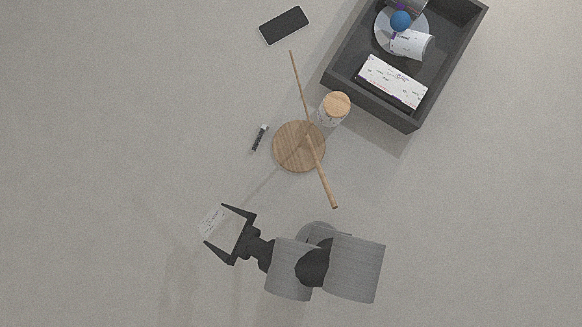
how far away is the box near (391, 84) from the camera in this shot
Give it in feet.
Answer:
About 4.1 feet
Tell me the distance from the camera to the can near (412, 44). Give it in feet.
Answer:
About 4.0 feet
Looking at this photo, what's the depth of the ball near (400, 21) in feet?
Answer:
About 4.0 feet
